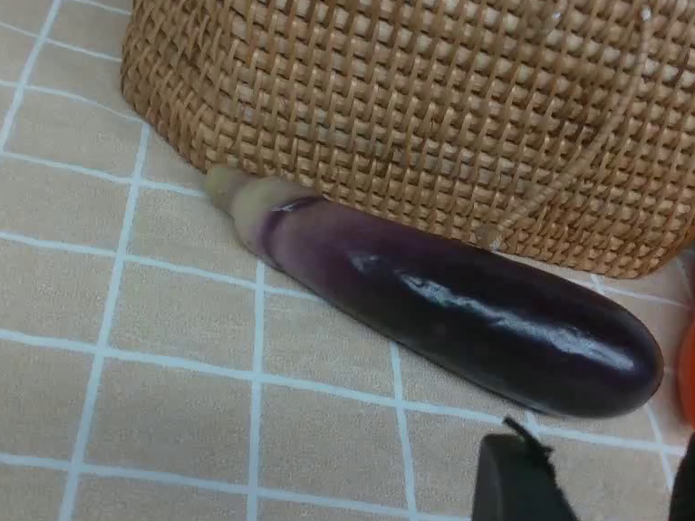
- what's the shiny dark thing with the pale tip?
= It's a purple eggplant.
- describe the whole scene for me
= An eggplant lies on a beige cloth with a light grid pattern, right next to a brown woven basket. Dark gripper parts show at the bottom right, and a bit of something red-orange is cut off at the right edge.
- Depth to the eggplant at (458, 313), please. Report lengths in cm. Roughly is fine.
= 26
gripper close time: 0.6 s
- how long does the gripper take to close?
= 0.6 s
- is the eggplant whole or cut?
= whole
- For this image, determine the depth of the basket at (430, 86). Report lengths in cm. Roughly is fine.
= 28
